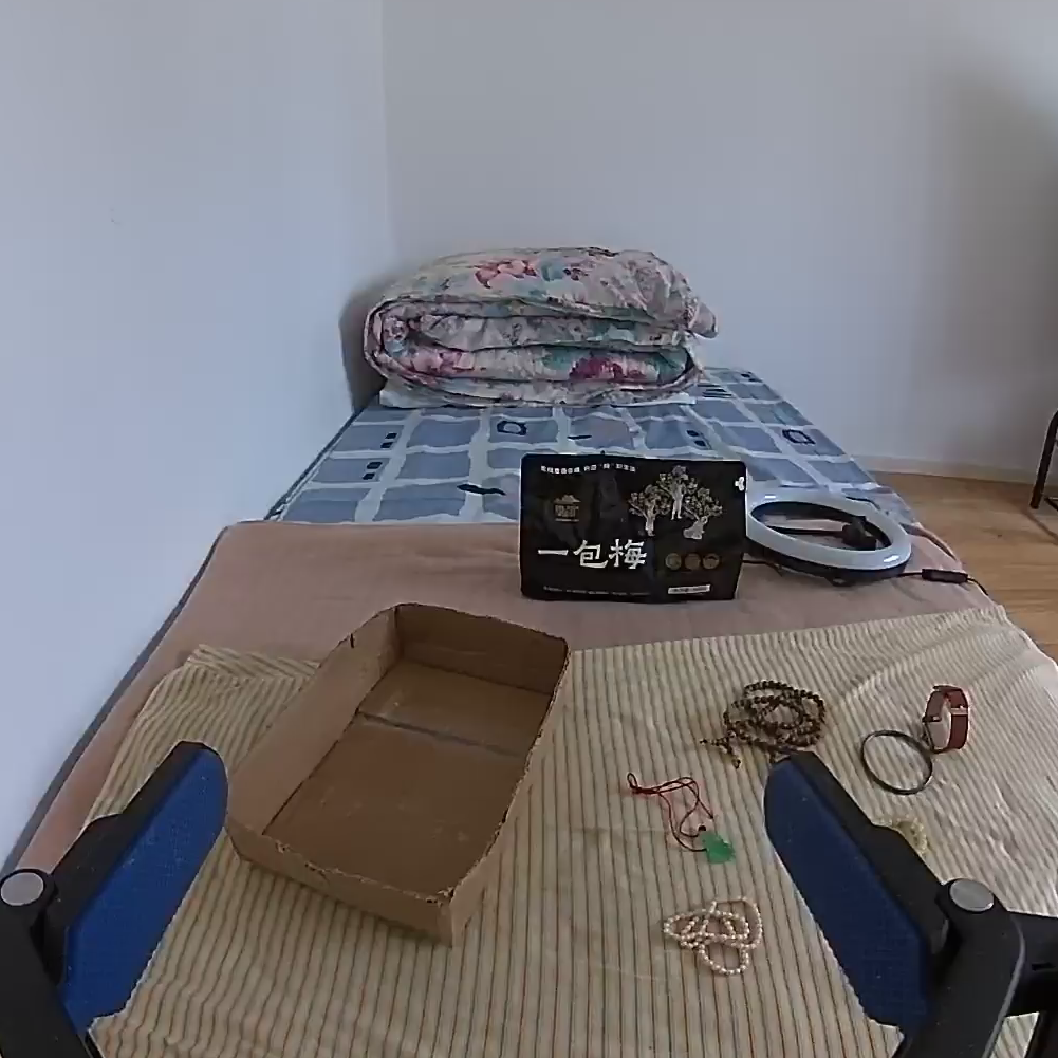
Question: The camera is staying still. Which way should the red-strapped watch move so it's centred from side to side in the photo?
Answer: left

Question: Toward the striped cloth located at x=486, y=1021: must the red-strapped watch shift left or right in the frame?
Answer: left

Question: For a robot that picked up the green pendant, which way would it carry it to reach the red-strapped watch, left or right in the frame?
Answer: right

Question: Judging by the image, which way, down or up, should the green pendant go to reach the black snack bag located at x=632, y=525?
Answer: up

